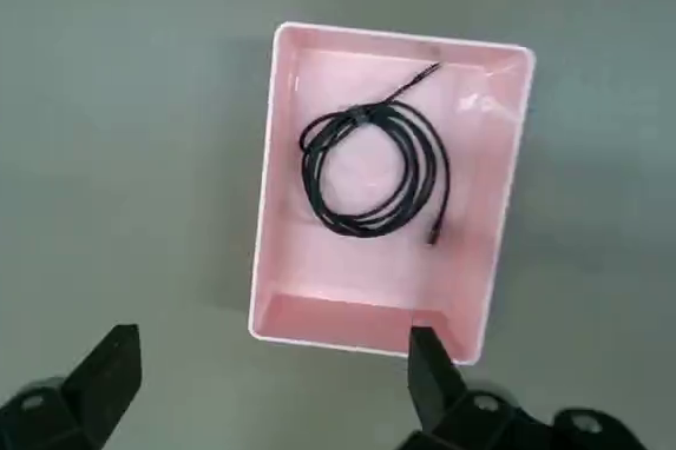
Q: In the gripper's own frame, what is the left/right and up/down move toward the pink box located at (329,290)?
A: 36 mm to the right and 127 mm down
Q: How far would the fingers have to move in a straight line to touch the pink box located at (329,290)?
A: 412 mm
